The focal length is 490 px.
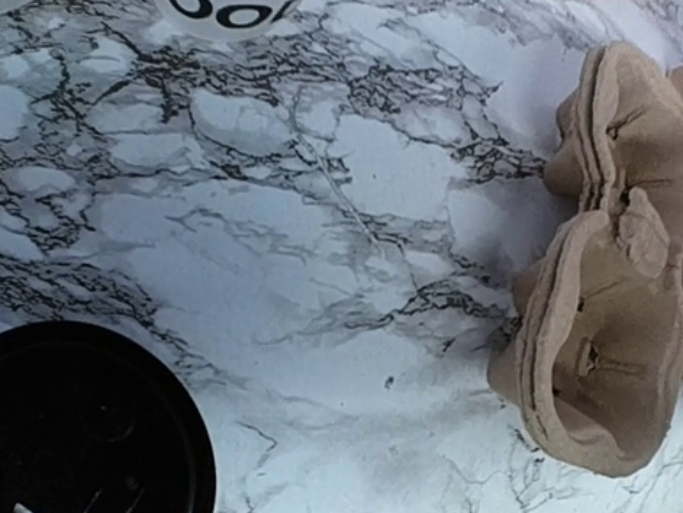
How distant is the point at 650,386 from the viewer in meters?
0.191

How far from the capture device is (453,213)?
21.2 cm

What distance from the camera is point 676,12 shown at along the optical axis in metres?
0.376

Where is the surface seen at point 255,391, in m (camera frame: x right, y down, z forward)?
(-0.030, 0.047, 0.166)

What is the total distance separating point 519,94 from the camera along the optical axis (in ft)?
0.796

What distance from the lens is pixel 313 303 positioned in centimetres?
17.9

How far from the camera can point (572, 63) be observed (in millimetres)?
270

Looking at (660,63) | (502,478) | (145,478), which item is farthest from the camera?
(660,63)

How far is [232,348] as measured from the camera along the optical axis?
0.541 ft

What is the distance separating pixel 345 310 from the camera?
0.184m

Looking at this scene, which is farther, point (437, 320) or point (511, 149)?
point (511, 149)

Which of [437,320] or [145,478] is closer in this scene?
[145,478]

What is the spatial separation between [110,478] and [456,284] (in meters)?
0.156

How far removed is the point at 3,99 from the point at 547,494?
0.978ft

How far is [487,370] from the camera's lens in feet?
0.683

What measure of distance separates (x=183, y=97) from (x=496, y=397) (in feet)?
0.599

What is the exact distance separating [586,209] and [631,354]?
0.078 meters

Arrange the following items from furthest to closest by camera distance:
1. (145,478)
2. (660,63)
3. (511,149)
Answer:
1. (660,63)
2. (511,149)
3. (145,478)

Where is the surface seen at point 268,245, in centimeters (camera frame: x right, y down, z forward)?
(-2.6, -0.4, 17.5)

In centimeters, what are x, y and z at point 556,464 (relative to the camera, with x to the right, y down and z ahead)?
(11.0, 10.7, 22.1)

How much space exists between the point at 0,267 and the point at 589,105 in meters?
0.240

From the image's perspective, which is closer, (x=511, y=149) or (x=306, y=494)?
(x=306, y=494)

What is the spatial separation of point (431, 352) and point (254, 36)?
14.8 centimetres
